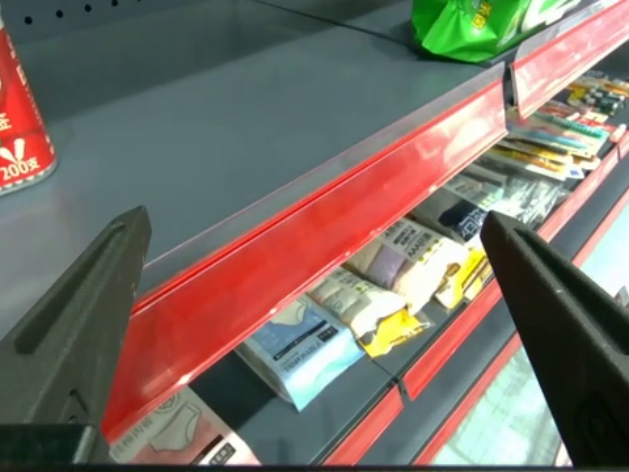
measured depth of pixel column 303, row 275	20.5 cm
depth reading for pixel column 464, row 296	68.0 cm
pixel column 583, row 49 camera range	37.9 cm
pixel column 184, row 354 z distance from camera	16.8 cm
pixel column 91, row 400 range from camera	8.5 cm
pixel column 554, row 296 camera depth	9.6 cm
distance from pixel column 184, row 354 to pixel column 464, row 296	58.7 cm
